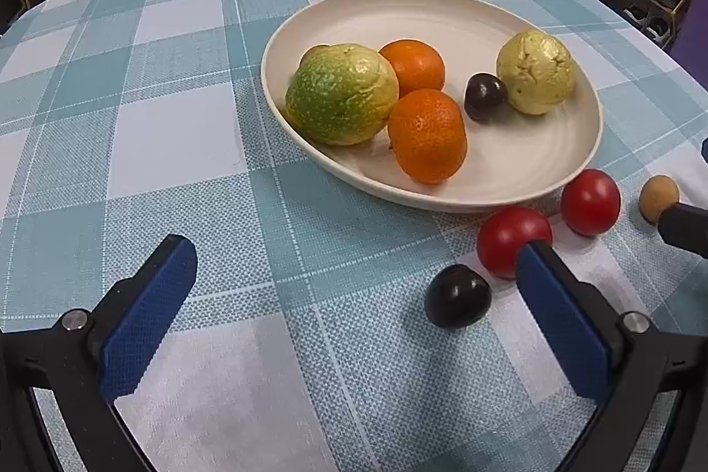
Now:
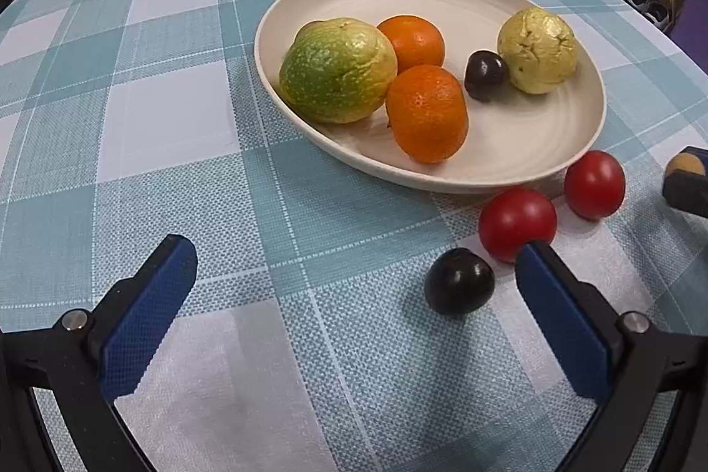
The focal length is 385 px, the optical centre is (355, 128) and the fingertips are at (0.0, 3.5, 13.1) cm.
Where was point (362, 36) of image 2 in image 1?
[365, 61]
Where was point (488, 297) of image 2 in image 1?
[485, 311]
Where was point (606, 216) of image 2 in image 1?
[602, 232]
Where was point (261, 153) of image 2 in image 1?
[267, 173]
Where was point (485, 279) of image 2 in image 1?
[483, 294]
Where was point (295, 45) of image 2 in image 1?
[300, 70]
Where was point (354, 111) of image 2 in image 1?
[358, 133]
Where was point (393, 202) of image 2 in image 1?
[394, 221]
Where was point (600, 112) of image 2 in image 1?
[596, 131]
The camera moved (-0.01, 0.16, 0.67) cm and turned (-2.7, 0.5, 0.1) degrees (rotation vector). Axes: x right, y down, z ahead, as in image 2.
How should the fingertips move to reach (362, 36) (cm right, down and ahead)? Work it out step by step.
Same point in image 1: (365, 61)
Lens distortion: small
With the camera's turn undone = (365, 61) rotated by (2.7, -0.5, -0.1) degrees = (362, 42)
Shift in y = 42 − 36 = 6 px, too small to triangulate
Depth ≈ 15.8 cm
Right of the camera = (x − centre x) × depth ÷ focal length = (362 − 355) × 15.8 ÷ 385 = 0.3 cm
Down from the camera = (y − centre y) × depth ÷ focal length = (36 − 128) × 15.8 ÷ 385 = -3.8 cm
Offset = (right, down, depth) − fingertips = (0.3, -3.8, 15.8) − (0.0, 3.5, 13.1) = (0.3, -7.3, 2.7) cm
Between the fingers? no
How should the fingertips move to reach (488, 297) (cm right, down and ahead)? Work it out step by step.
Same point in image 1: (485, 311)
Lens distortion: too large to triangulate
Depth ≈ 11.6 cm
Right of the camera ≈ 4.5 cm
Down from the camera ≈ 5.7 cm
Offset = (right, down, depth) − fingertips = (4.5, 5.7, 11.6) − (0.0, 3.5, 13.1) = (4.5, 2.2, -1.5) cm
Between the fingers? maybe
